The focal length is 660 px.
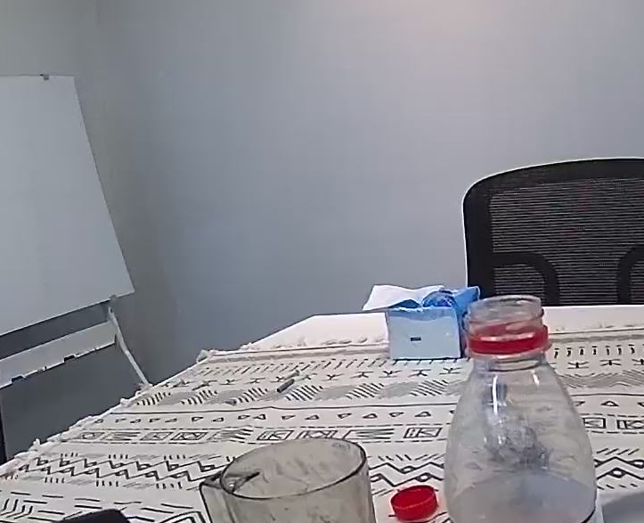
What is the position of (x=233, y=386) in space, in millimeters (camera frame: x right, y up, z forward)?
(-117, -159, 859)

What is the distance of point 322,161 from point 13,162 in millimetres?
1016

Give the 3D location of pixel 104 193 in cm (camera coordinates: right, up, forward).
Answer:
(-82.9, 27.8, 244.7)

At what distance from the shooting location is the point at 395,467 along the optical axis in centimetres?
51.4

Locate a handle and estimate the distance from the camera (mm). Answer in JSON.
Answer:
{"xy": [221, 507], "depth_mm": 305}

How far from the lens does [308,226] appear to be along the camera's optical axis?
6.913 feet

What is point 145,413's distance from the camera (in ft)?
2.624

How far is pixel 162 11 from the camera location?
233.7 centimetres

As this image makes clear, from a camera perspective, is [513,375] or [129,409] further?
[129,409]

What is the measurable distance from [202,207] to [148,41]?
0.700m

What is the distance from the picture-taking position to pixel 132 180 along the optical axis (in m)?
2.434

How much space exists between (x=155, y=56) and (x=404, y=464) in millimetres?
2180

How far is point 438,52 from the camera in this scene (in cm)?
186.3

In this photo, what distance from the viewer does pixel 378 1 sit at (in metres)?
1.940

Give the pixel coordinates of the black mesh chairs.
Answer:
[583, 232]

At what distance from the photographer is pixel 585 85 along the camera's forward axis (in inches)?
65.78

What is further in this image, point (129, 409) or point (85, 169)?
point (85, 169)

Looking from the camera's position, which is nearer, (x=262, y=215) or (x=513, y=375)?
(x=513, y=375)

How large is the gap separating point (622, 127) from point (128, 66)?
69.54 inches
